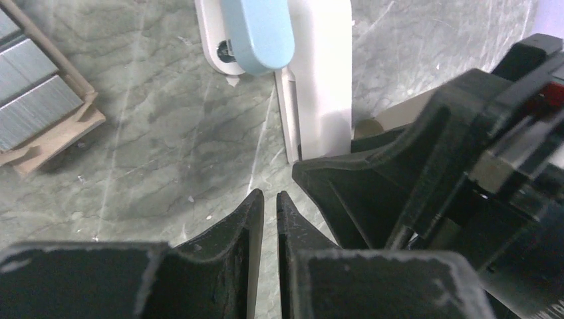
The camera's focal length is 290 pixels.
How far does pixel (68, 180) lie from the point of view of this shot? A rough figure will do. About 0.12 metres
Work out how far pixel (46, 135) is from the camera's viewpoint. A rough figure will do. About 0.11 metres
Please verify whether the lens is less than 0.22 metres from pixel (108, 80). Yes
How far from the camera would you say pixel (439, 265) is? A rough figure will do. About 0.03 metres
distance from pixel (46, 135) to pixel (68, 180)? A rough figure will do. About 0.02 metres
Need depth of pixel (212, 175) from the camera. A rough figure will do. About 0.16 metres
Give me the range from the camera to pixel (29, 147). A rough figure will do. About 0.11 metres
Give the depth of pixel (54, 117) relative to the camera. A rough figure will do. About 0.11 metres
